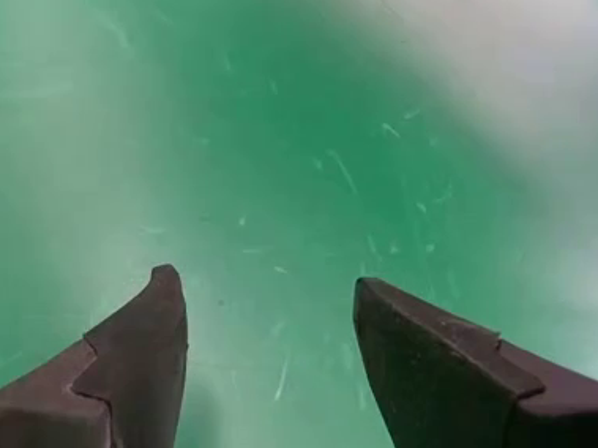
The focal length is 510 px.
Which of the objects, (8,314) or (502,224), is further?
(502,224)

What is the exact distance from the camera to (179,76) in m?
0.193

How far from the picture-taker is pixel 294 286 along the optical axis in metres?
0.183

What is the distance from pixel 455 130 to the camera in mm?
258

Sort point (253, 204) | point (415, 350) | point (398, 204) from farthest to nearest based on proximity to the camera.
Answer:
point (398, 204) > point (253, 204) > point (415, 350)

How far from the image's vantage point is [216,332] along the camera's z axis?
163 millimetres

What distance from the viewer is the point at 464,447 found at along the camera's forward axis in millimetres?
70

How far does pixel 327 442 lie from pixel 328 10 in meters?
0.193

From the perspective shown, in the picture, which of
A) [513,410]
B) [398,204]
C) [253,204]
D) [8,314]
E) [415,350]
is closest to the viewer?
[513,410]

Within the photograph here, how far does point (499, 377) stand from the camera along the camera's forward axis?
0.066 m

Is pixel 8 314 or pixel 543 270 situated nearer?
pixel 8 314

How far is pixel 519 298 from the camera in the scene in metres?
0.233

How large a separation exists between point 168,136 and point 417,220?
0.110 m

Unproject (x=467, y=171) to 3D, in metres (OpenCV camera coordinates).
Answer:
(0.078, -0.025, 0.251)

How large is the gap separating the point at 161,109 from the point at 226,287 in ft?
0.232

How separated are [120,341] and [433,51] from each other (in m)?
0.249

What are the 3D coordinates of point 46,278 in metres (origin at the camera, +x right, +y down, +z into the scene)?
(-0.075, 0.016, 0.143)

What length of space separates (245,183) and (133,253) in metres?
0.051

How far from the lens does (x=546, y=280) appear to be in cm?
24.6

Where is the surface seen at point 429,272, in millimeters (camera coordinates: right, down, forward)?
(52, 19, 215)

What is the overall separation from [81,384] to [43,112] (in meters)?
0.132

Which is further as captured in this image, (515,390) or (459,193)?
(459,193)

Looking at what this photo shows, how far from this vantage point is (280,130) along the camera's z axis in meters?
0.206
